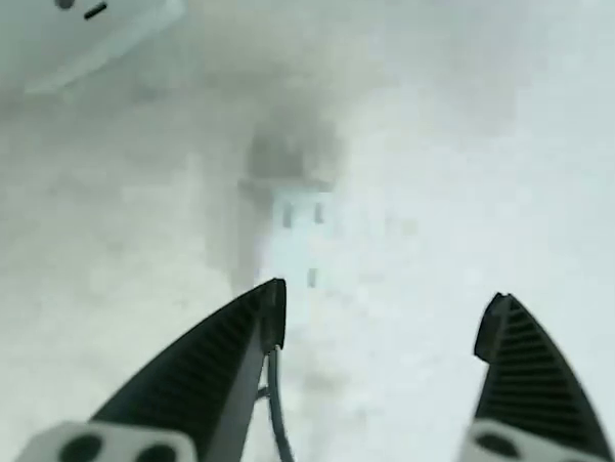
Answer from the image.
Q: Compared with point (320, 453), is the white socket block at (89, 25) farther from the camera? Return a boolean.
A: false
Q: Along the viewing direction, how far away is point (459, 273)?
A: 17.8 cm
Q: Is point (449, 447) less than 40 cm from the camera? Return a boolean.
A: true
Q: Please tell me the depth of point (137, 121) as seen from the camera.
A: 14.0 cm
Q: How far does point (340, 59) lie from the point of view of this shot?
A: 14.0 cm
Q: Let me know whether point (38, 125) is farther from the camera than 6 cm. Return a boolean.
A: true
